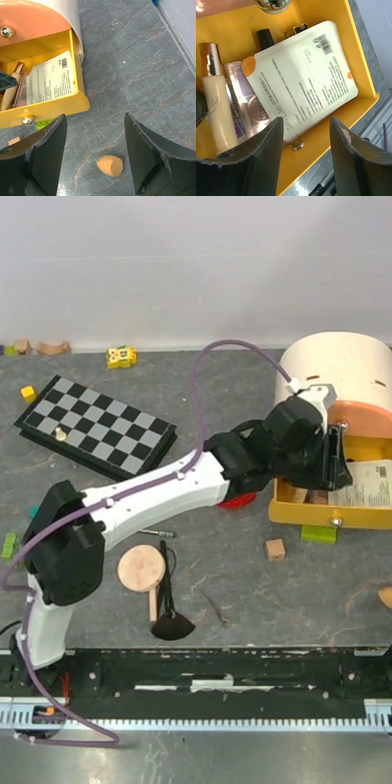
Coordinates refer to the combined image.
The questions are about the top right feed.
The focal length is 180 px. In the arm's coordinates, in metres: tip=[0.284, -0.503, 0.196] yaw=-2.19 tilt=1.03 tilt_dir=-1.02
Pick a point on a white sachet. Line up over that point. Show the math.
White sachet: at (304, 77)
Where the gripper would land: (271, 115)
Error right in the image ≈ 0.023 m
Error up in the image ≈ 0.043 m
Image right, in the arm's axes = (cos(yaw), sin(yaw)) = (cos(-2.19), sin(-2.19)) = (-0.580, -0.814)
Image up, in the arm's axes = (-sin(yaw), cos(yaw)) = (0.814, -0.580)
Move = error right × image right + error up × image up = 0.023 × (-0.580, -0.814) + 0.043 × (0.814, -0.580) = (0.022, -0.044) m
Goal = tip + move = (0.284, -0.503) + (0.022, -0.044) = (0.306, -0.547) m
Distance to move = √(0.022² + (-0.044)²) = 0.049 m
Lined up before the move (within 0.02 m)? 0.049 ≥ 0.02, so no
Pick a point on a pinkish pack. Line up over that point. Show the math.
Pinkish pack: at (249, 102)
Where the gripper would land: (271, 115)
Error right in the image ≈ -0.032 m
Error up in the image ≈ 0.016 m
Image right, in the arm's axes = (cos(yaw), sin(yaw)) = (cos(-2.19), sin(-2.19)) = (-0.580, -0.814)
Image up, in the arm's axes = (-sin(yaw), cos(yaw)) = (0.814, -0.580)
Move = error right × image right + error up × image up = -0.032 × (-0.580, -0.814) + 0.016 × (0.814, -0.580) = (0.032, 0.017) m
Goal = tip + move = (0.284, -0.503) + (0.032, 0.017) = (0.316, -0.486) m
Distance to move = √(0.032² + 0.017²) = 0.036 m
Lined up before the move (within 0.02 m)? 0.036 ≥ 0.02, so no
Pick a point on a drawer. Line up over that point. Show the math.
Drawer: at (324, 141)
Where the gripper would land: (271, 115)
Error right in the image ≈ 0.035 m
Error up in the image ≈ -0.025 m
Image right, in the arm's axes = (cos(yaw), sin(yaw)) = (cos(-2.19), sin(-2.19)) = (-0.580, -0.814)
Image up, in the arm's axes = (-sin(yaw), cos(yaw)) = (0.814, -0.580)
Move = error right × image right + error up × image up = 0.035 × (-0.580, -0.814) + (-0.025) × (0.814, -0.580) = (-0.041, -0.014) m
Goal = tip + move = (0.284, -0.503) + (-0.041, -0.014) = (0.243, -0.517) m
Distance to move = √((-0.041)² + (-0.014)²) = 0.043 m
Lined up before the move (within 0.02 m)? 0.043 ≥ 0.02, so no
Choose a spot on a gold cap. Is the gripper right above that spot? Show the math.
Gold cap: at (210, 60)
Where the gripper would land: (271, 115)
Error right in the image ≈ -0.068 m
Error up in the image ≈ 0.052 m
Image right, in the arm's axes = (cos(yaw), sin(yaw)) = (cos(-2.19), sin(-2.19)) = (-0.580, -0.814)
Image up, in the arm's axes = (-sin(yaw), cos(yaw)) = (0.814, -0.580)
Move = error right × image right + error up × image up = -0.068 × (-0.580, -0.814) + 0.052 × (0.814, -0.580) = (0.082, 0.025) m
Goal = tip + move = (0.284, -0.503) + (0.082, 0.025) = (0.366, -0.478) m
Distance to move = √(0.082² + 0.025²) = 0.086 m
Lined up (within 0.02 m)? 0.086 ≥ 0.02, so no
